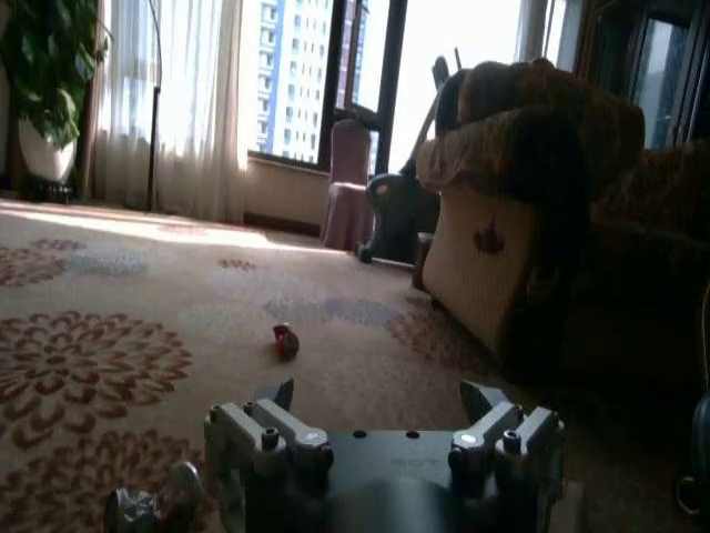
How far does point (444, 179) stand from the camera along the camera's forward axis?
1.445 metres

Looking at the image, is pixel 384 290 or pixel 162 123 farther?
pixel 162 123

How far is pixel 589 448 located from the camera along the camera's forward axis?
2.921 feet

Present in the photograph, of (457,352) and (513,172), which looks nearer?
(513,172)

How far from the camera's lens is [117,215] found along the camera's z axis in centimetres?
253.4

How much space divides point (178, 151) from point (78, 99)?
0.756m

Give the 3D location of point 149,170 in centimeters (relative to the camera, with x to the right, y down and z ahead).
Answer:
(-183.2, -65.2, 312.4)

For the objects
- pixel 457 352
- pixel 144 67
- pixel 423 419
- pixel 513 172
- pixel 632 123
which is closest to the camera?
pixel 423 419

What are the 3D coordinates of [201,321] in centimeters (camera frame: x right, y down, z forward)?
(-51.8, 12.5, 117.6)

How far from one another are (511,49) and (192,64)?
3139 mm

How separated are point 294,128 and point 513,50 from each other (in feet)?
7.623

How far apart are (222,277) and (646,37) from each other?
3.749 m

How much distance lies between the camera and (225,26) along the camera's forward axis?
3155 mm

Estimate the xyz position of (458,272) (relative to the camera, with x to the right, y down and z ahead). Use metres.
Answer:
(0.417, 0.007, 1.522)

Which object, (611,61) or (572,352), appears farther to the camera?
(611,61)

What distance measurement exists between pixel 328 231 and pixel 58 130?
1948mm

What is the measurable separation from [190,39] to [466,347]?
10.009 feet

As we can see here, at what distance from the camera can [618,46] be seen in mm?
3274

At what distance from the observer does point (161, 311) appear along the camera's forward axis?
3.863ft

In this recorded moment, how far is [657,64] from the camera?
3029 millimetres

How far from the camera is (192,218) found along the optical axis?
10.388ft

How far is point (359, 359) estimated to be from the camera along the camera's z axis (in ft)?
3.719

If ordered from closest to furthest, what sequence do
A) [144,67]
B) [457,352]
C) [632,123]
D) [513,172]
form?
[513,172], [457,352], [632,123], [144,67]
